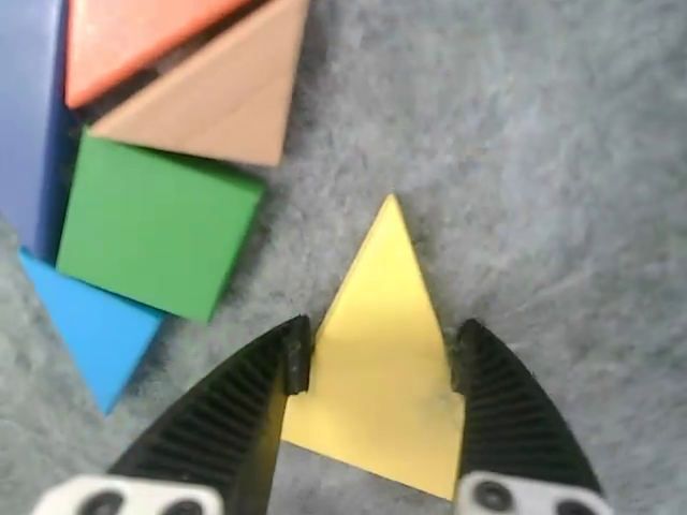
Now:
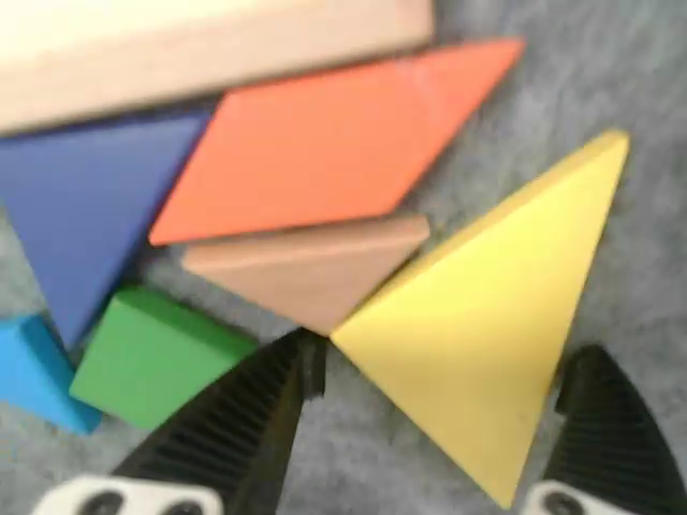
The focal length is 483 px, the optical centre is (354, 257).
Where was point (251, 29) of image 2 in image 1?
out of view
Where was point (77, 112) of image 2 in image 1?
out of view
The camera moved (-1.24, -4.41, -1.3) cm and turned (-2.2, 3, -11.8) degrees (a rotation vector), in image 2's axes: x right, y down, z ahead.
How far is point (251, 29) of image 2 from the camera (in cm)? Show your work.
Match in image 1: out of view, so can't triangulate
Depth by eye ≈ 8.1 cm
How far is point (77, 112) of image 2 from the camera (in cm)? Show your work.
Match in image 1: out of view, so can't triangulate
Depth by eye ≈ 9.1 cm
